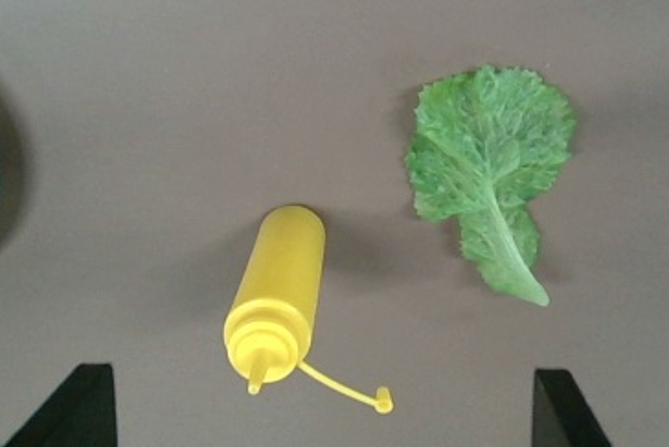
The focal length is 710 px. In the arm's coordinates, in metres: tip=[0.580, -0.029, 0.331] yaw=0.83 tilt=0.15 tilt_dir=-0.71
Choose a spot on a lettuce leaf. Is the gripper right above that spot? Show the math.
Lettuce leaf: at (489, 146)
Where the gripper would land: (353, 85)
Error right in the image ~ 0.091 m
Error up in the image ~ -0.039 m
Image right, in the arm's axes = (cos(yaw), sin(yaw)) = (cos(0.83), sin(0.83)) = (0.675, 0.738)
Image up, in the arm's axes = (-sin(yaw), cos(yaw)) = (-0.738, 0.675)
Move = error right * image right + error up * image up = 0.091 * (0.675, 0.738) + (-0.039) * (-0.738, 0.675) = (0.090, 0.041) m
Target = tip + move = (0.580, -0.029) + (0.090, 0.041) = (0.670, 0.012) m
Length of the move = sqrt(0.090**2 + 0.041**2) = 0.099 m
Lined up (within 0.02 m)? 0.099 >= 0.02, so no
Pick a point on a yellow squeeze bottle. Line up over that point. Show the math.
Yellow squeeze bottle: at (272, 315)
Where the gripper would land: (353, 85)
Error right in the image ~ -0.042 m
Error up in the image ~ -0.095 m
Image right, in the arm's axes = (cos(yaw), sin(yaw)) = (cos(0.83), sin(0.83)) = (0.675, 0.738)
Image up, in the arm's axes = (-sin(yaw), cos(yaw)) = (-0.738, 0.675)
Move = error right * image right + error up * image up = -0.042 * (0.675, 0.738) + (-0.095) * (-0.738, 0.675) = (0.042, -0.095) m
Target = tip + move = (0.580, -0.029) + (0.042, -0.095) = (0.622, -0.124) m
Length of the move = sqrt(0.042**2 + (-0.095)**2) = 0.104 m
Lined up already (within 0.02 m)? 0.104 >= 0.02, so no
